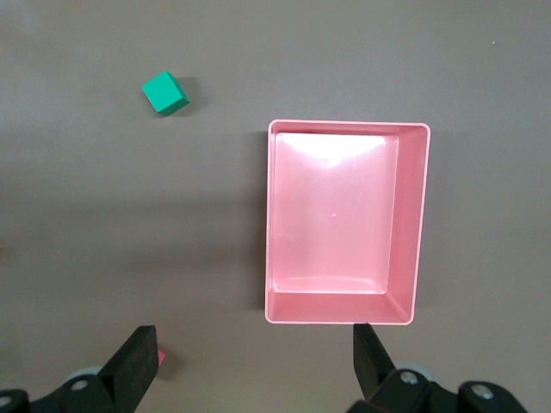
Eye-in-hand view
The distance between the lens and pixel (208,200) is 607 millimeters.
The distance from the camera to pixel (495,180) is 602 millimeters.
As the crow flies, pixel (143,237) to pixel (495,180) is 655 millimeters.
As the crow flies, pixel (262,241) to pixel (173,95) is 291 millimeters.
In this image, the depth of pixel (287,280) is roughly 632 millimeters.
